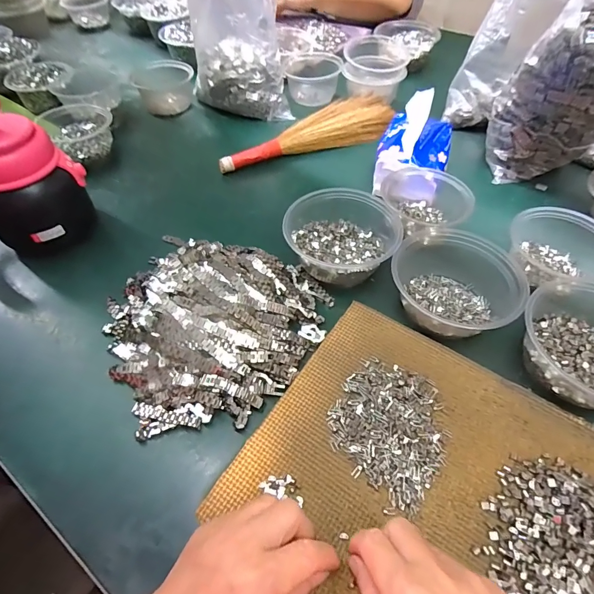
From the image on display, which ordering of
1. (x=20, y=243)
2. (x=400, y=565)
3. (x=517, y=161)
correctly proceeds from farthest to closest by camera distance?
1. (x=517, y=161)
2. (x=20, y=243)
3. (x=400, y=565)

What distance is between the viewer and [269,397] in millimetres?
369

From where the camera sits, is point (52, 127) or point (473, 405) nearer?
point (473, 405)

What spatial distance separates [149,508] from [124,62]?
0.946 metres

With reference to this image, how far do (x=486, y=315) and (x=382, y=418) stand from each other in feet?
0.574

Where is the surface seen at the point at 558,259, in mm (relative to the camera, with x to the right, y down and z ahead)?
(324, -46, 464)

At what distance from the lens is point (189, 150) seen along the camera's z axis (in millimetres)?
633

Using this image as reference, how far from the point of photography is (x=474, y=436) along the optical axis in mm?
342

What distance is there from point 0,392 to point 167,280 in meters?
0.199

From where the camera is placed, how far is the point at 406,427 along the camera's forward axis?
0.339m

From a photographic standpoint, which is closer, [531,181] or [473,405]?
[473,405]

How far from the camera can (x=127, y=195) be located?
0.561 metres

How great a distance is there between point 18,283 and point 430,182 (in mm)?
552

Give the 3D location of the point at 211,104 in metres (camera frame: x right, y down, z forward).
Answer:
(-0.156, -0.354, 0.688)

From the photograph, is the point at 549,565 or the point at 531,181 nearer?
the point at 549,565

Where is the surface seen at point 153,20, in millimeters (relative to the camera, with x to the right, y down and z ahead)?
(-322, -622, 842)

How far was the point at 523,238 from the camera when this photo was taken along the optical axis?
1.579 ft

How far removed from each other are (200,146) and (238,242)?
0.667 feet

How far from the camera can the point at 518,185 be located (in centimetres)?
58.7

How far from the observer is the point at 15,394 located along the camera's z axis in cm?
37.3

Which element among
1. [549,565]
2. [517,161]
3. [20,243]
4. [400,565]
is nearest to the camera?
[400,565]

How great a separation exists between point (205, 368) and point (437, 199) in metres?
0.398

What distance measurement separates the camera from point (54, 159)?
442mm
